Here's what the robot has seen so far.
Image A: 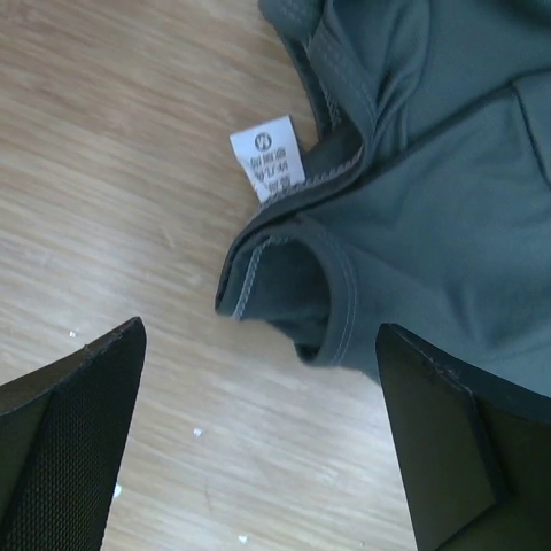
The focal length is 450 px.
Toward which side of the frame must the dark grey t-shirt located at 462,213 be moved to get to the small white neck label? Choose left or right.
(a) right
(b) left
b
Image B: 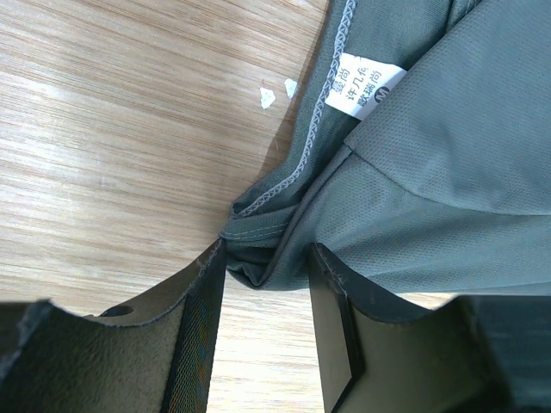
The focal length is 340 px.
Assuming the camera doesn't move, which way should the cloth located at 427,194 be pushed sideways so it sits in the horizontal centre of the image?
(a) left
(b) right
a
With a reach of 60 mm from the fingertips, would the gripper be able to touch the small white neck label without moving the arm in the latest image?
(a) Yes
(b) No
b
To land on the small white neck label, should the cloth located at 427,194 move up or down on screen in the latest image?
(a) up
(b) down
a
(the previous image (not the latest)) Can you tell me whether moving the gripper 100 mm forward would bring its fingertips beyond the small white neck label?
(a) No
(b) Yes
b
